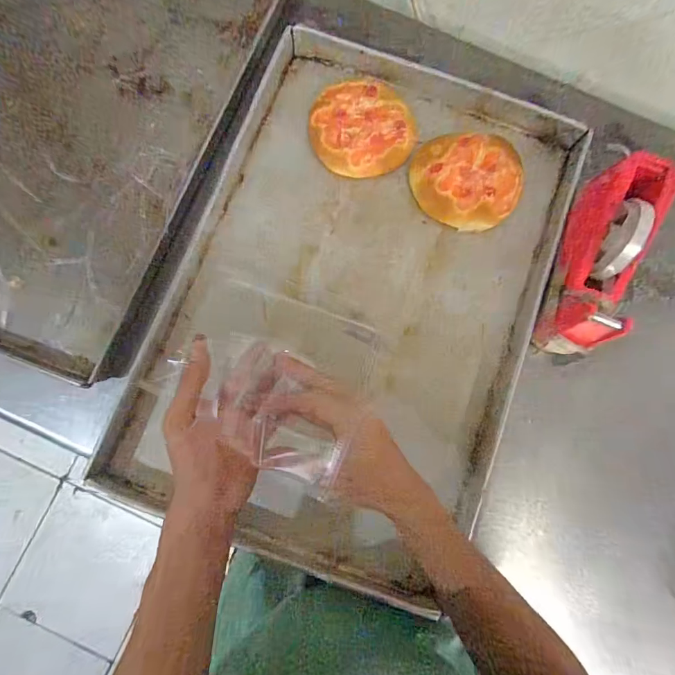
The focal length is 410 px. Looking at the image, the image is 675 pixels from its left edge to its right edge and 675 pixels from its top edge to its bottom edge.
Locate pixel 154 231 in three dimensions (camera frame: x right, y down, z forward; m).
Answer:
(-0.218, -0.126, 0.486)

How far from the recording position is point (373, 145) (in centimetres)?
49.9

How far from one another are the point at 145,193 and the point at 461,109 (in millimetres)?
429

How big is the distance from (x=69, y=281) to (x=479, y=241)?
0.502 m

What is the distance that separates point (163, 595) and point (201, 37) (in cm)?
66.3

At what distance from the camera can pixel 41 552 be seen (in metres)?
1.313

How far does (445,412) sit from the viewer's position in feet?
1.579

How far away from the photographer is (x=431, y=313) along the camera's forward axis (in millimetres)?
503

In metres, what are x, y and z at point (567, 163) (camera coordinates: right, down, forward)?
(0.292, -0.220, 0.515)

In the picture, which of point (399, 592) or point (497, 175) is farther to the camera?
point (497, 175)

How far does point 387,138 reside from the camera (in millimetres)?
503

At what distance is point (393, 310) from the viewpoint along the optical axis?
501 mm

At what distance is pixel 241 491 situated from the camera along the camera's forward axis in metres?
0.335

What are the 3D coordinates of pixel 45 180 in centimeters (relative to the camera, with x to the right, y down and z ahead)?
(-35.8, -19.2, 49.8)

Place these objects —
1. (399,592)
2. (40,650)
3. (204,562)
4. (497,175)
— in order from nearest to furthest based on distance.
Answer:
(204,562) → (399,592) → (497,175) → (40,650)

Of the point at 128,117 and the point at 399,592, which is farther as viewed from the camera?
the point at 128,117

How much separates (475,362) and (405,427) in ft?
0.384

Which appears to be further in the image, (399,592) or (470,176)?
(470,176)

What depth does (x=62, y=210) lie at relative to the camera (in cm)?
49.6

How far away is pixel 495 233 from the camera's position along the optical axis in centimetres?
51.0

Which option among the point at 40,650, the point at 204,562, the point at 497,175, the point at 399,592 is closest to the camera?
the point at 204,562

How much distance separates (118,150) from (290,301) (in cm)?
28.8

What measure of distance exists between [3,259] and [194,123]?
283mm
